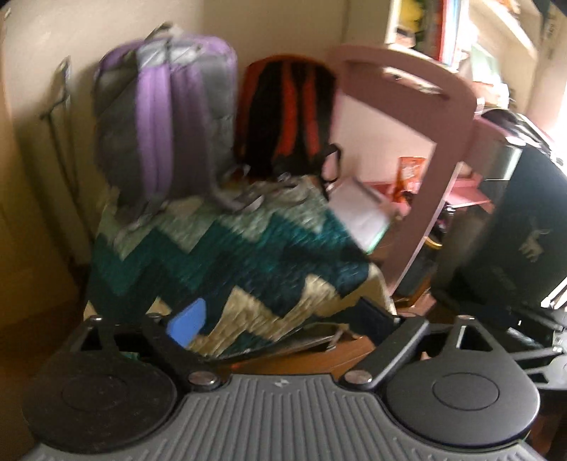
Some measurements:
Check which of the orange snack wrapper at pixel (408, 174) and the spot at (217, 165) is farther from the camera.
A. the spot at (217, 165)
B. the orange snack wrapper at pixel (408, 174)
B
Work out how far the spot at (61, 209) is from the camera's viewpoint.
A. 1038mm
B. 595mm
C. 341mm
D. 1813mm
B
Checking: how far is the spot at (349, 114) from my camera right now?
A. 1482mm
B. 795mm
B
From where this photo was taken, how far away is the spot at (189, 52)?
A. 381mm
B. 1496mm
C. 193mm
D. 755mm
A
